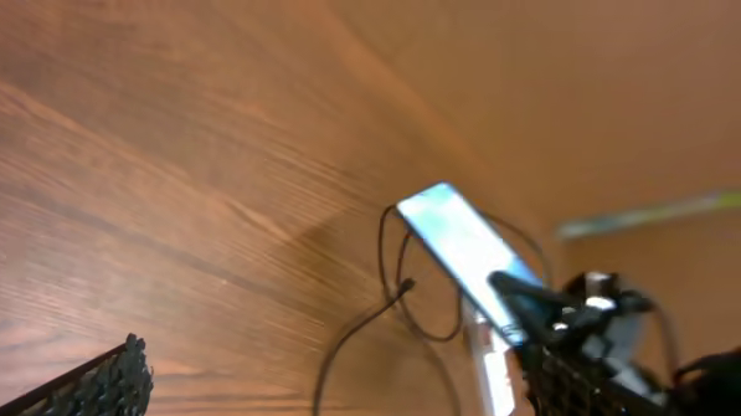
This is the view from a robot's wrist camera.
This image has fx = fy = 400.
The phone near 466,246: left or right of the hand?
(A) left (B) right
B
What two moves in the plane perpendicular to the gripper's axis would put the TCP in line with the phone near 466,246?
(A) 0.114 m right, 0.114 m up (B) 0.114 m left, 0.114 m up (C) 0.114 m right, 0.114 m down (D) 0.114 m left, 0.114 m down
C
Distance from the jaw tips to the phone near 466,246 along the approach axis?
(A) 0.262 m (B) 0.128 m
A
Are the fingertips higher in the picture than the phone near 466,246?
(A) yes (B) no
B
